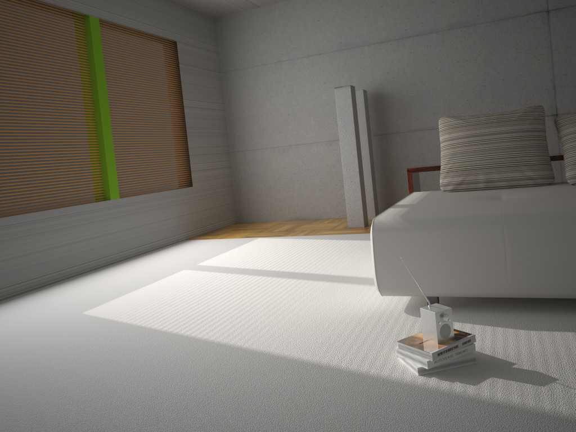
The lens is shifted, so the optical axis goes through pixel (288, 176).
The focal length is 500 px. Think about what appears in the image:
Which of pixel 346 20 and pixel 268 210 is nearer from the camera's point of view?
pixel 346 20

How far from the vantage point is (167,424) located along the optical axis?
1785 millimetres

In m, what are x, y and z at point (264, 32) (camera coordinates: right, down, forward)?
(-0.35, -2.10, 7.25)

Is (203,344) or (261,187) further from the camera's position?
(261,187)

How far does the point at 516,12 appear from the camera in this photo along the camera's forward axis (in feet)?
19.5

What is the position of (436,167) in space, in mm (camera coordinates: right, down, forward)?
(1232, -69, 4132)

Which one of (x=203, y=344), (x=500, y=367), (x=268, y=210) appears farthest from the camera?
(x=268, y=210)

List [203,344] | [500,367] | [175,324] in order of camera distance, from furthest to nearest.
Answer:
[175,324], [203,344], [500,367]

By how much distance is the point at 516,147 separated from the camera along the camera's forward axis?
3.66 m

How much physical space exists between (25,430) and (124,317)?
1.34m

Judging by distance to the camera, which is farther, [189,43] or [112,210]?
[189,43]

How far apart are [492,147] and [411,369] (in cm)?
224

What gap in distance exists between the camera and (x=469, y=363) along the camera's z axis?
2009 millimetres

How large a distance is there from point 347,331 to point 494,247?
0.85 meters

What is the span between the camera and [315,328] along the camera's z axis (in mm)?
2614

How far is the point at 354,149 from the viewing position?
5.87 metres

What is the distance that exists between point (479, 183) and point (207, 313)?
7.10 feet

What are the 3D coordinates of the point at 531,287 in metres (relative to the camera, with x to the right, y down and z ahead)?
(1.20, 0.55, 2.45)

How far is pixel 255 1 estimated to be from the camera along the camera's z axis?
22.9ft

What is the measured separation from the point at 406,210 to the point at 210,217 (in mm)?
4380

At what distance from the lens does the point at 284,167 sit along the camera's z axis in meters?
7.28

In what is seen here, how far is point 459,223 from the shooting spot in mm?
2578

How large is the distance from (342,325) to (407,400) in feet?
2.80
